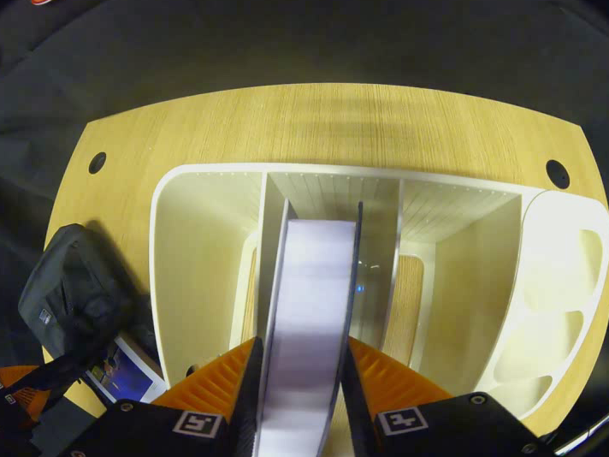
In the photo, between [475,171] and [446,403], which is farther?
[475,171]

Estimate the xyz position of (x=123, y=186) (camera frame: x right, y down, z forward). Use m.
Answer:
(-0.327, -0.090, 0.415)

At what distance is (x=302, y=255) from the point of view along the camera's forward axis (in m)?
0.144

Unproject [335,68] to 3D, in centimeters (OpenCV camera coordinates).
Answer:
(4.5, -24.9, 31.7)

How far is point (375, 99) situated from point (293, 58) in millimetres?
135

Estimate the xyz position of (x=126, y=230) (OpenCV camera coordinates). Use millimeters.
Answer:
(-296, 3, 389)

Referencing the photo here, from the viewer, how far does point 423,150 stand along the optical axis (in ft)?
1.064

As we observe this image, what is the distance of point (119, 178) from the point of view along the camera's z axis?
424 mm

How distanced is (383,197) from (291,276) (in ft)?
0.266

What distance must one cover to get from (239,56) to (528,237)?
39.3 centimetres

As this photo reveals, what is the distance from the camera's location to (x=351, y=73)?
0.324 m

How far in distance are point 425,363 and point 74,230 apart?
55.8 centimetres

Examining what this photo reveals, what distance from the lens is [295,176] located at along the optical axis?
0.156m

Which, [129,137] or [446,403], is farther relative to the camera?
[129,137]

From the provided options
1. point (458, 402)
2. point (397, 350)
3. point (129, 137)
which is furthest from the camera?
point (129, 137)

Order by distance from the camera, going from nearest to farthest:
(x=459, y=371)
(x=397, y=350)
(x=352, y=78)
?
(x=459, y=371) → (x=397, y=350) → (x=352, y=78)

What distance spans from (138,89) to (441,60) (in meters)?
0.481

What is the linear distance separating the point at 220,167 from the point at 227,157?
0.243m

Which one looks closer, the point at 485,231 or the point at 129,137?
the point at 485,231

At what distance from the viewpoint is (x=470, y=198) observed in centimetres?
15.3

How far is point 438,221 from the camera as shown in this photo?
209 mm

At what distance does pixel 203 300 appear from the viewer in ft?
0.814

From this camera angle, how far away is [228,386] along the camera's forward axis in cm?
9.3
